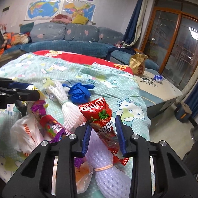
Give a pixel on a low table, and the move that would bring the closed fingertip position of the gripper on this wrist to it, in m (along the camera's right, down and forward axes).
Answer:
(163, 91), offset (0.684, -0.110, 0.700)

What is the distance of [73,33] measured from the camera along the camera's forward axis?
195.5 centimetres

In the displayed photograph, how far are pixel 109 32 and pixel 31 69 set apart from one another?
9.192 feet

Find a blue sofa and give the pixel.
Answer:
(72, 45)

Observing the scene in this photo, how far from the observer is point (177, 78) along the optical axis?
5.228 ft

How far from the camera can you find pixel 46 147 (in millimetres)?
61

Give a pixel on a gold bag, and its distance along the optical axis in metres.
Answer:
(138, 65), 0.862 metres

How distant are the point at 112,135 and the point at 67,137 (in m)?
0.056

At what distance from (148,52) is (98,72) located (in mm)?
2559

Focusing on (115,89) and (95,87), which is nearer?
(95,87)

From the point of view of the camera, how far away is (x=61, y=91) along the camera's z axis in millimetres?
227

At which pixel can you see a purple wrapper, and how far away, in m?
[39, 108], 0.143 m

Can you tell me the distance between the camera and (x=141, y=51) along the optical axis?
2241 mm

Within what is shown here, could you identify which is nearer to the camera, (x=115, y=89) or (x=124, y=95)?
(x=124, y=95)

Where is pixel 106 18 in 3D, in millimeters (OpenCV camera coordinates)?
(205, -2600, 2207)

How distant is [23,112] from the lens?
5.66 inches

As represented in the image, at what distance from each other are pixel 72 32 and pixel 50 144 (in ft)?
8.656

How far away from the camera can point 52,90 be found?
0.757 ft

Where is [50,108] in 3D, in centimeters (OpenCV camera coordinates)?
(-12.7, 2.5, 22.4)

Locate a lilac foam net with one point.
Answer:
(110, 175)

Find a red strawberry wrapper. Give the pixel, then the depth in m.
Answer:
[99, 117], 0.103 m

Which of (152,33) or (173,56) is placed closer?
(173,56)

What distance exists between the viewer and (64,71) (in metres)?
0.365
